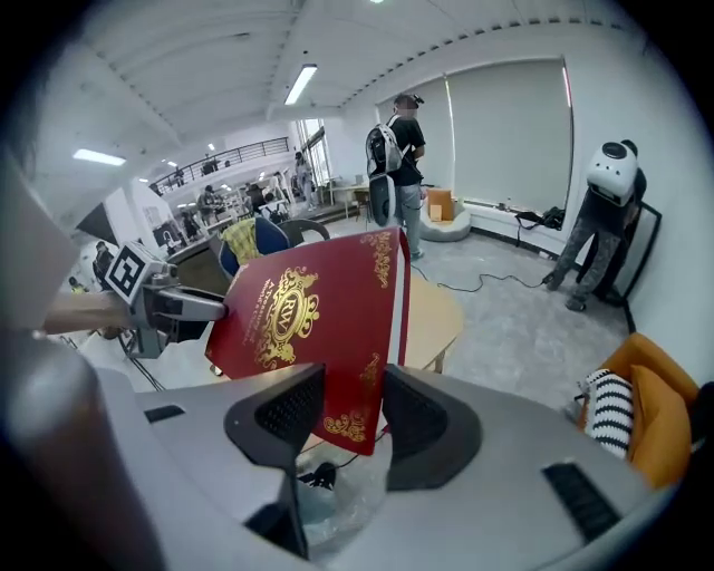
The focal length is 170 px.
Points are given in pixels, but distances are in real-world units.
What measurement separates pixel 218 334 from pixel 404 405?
251 mm

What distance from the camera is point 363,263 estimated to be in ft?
0.456

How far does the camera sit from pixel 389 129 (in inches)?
52.95

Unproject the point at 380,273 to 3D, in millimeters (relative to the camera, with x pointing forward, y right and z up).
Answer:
(132, 19, 7)

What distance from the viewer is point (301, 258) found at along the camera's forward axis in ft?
0.520

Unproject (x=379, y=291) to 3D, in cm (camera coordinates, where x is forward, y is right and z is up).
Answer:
(12.8, 1.8, -0.6)

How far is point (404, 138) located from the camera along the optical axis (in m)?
1.382

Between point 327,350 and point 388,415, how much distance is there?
0.208ft

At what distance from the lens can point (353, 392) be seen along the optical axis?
4.23 inches

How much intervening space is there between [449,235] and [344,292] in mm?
3036

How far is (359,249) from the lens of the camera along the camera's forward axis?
0.471 feet

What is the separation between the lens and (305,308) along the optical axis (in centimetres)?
13.9

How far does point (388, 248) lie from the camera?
137mm

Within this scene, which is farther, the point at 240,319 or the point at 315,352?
the point at 240,319

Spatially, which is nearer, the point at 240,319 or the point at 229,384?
the point at 229,384

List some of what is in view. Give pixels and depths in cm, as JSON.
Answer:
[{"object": "book", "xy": [301, 312], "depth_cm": 13.9}]

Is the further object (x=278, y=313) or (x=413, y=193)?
(x=413, y=193)

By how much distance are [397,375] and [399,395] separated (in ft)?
0.039
